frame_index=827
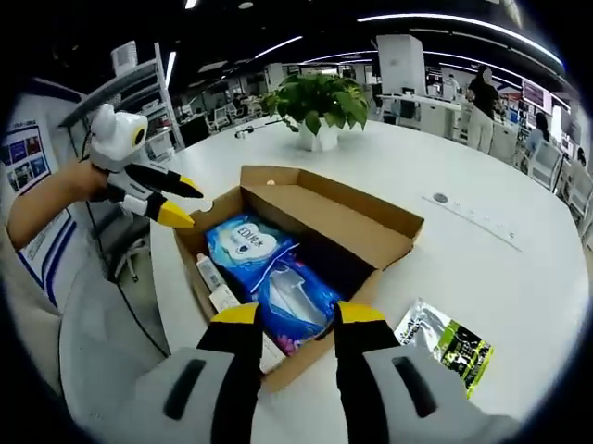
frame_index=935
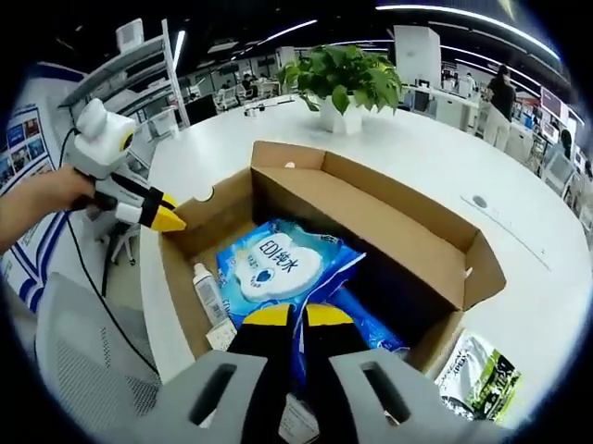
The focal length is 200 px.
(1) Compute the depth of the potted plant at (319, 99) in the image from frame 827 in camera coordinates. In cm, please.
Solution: 51.4
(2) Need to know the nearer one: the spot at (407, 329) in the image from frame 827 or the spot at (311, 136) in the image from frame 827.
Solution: spot at (407, 329) in the image from frame 827
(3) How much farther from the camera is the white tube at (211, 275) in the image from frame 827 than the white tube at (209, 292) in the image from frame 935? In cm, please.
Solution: 8.1
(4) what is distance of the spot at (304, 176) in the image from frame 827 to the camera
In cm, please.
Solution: 43.0
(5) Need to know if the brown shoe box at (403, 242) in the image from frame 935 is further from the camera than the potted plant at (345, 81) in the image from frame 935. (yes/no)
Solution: no
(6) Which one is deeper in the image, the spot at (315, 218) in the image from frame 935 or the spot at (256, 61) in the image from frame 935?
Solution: spot at (256, 61) in the image from frame 935
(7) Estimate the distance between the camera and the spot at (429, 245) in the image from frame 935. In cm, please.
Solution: 17.4
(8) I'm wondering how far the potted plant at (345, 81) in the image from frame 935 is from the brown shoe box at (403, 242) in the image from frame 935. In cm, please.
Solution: 45.7
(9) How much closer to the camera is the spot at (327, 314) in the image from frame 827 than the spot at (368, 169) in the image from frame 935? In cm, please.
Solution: 10.0
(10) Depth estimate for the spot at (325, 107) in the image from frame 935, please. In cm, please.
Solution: 51.7
